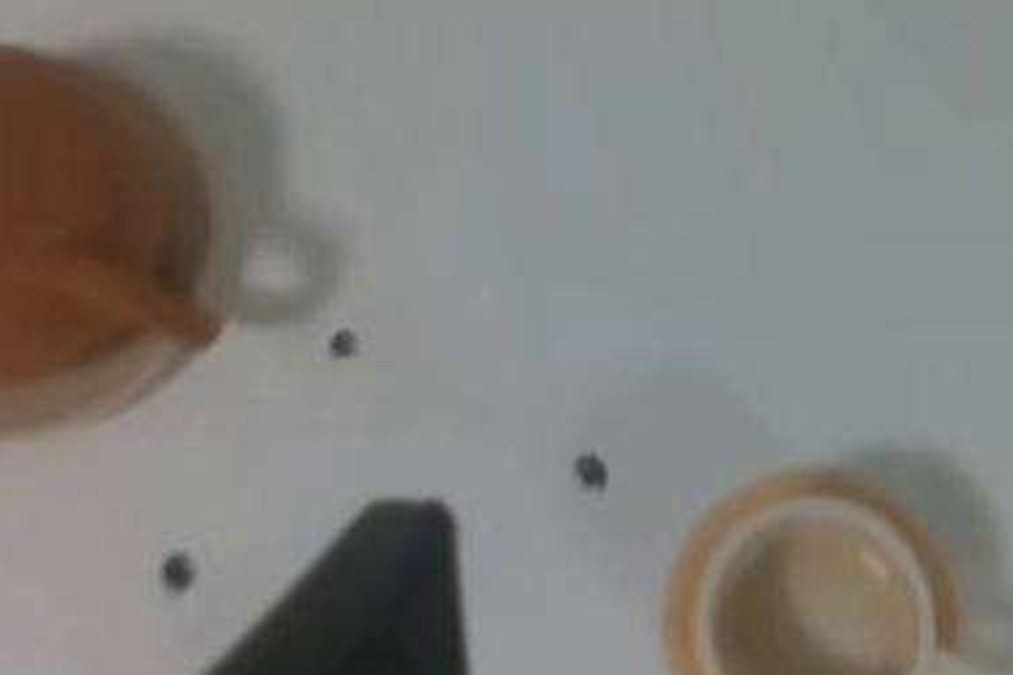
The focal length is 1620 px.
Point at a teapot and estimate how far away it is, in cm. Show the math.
Position in the image: (9, 229)
Edges: (39, 57), (39, 378)
Size in pixels = 378 - 57 = 321 px
Real size ≈ 8.4 cm
Depth = focal length · real size / size in pixels = 1620 · 8.4 / 321 = 42.4 cm
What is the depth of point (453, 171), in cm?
47.3
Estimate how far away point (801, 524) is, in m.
0.396
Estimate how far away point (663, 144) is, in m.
0.472
